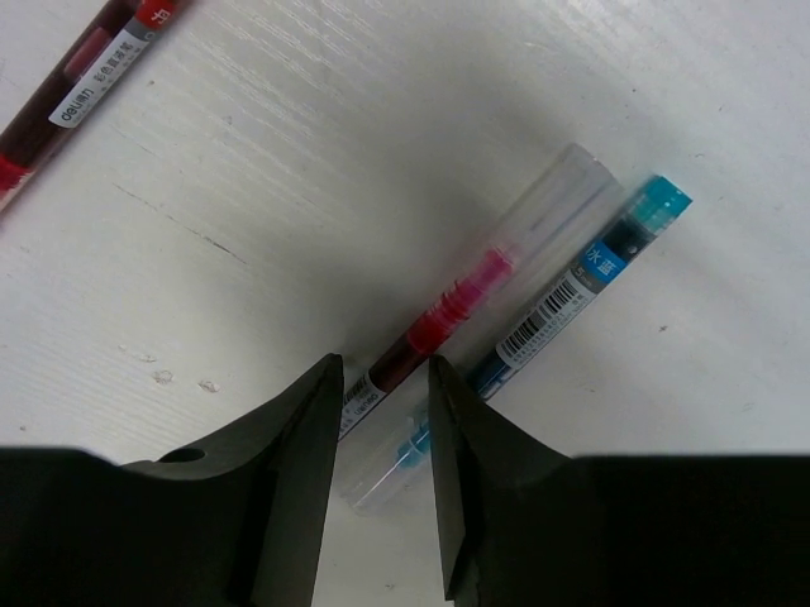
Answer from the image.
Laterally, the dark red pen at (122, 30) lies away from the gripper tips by 0.053 metres left.
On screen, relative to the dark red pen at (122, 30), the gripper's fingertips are lower.
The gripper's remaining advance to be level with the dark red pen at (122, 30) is 0.029 metres.
